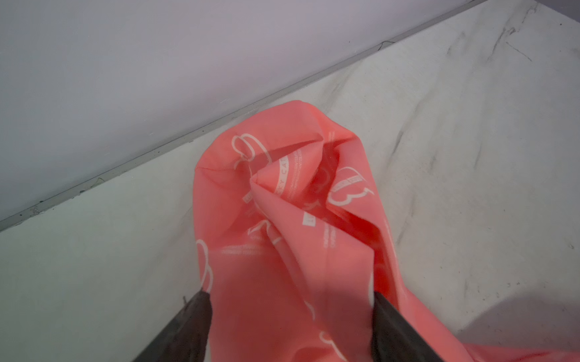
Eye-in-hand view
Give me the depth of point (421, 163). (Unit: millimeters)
About 212 mm.

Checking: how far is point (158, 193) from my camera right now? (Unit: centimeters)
22.0 cm.

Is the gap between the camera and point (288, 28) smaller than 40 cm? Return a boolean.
True

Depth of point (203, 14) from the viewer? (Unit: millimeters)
Point (203, 14) sits about 191 mm away.

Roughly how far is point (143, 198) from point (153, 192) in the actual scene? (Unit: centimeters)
The distance is about 1.1 cm.

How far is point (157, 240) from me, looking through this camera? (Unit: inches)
It's roughly 7.9 in from the lens.

